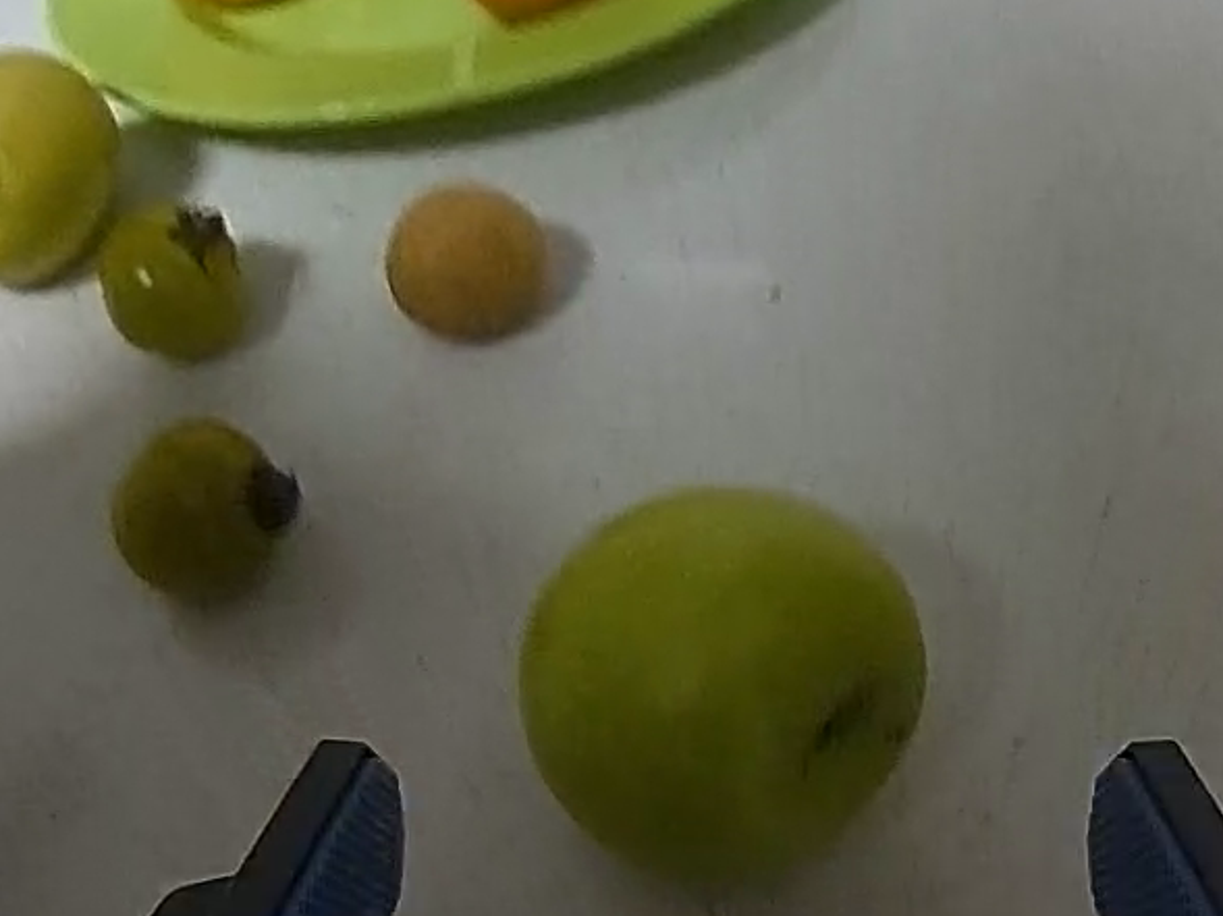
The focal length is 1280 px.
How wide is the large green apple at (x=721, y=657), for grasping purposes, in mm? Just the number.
45
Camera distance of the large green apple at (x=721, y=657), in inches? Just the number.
5.4
